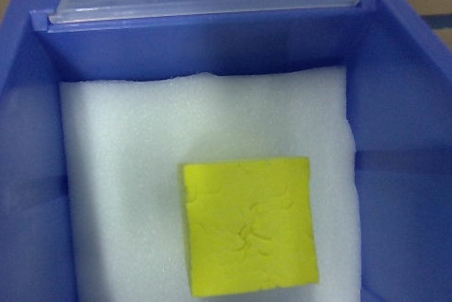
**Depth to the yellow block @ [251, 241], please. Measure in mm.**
203 millimeters.

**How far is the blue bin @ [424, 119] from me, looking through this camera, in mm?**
195 millimeters.

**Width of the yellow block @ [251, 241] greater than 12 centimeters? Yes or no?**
No.

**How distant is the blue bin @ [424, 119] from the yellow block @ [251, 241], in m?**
0.095 meters.

